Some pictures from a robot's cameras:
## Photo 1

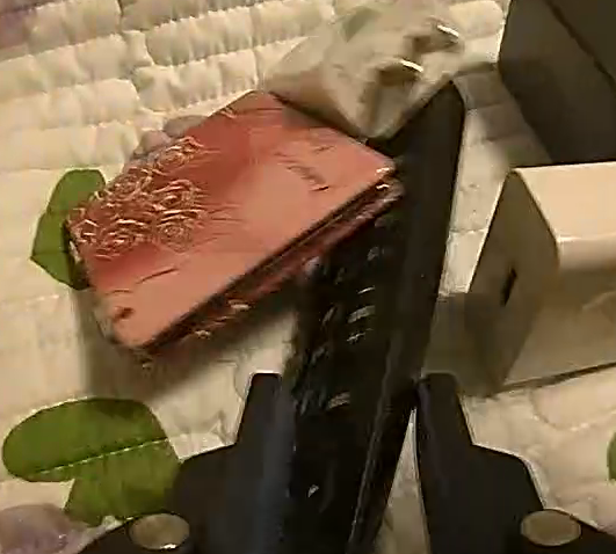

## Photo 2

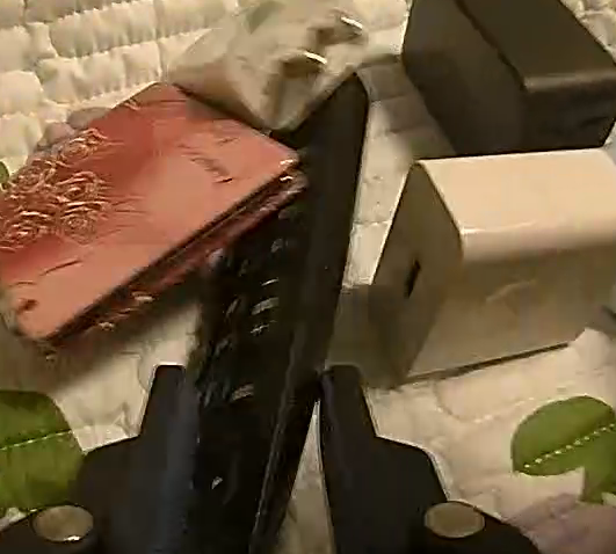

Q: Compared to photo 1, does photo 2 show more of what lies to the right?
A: Yes
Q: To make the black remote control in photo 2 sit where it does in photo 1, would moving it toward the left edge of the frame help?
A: No
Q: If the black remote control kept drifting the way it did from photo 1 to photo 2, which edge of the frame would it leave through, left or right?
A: Left
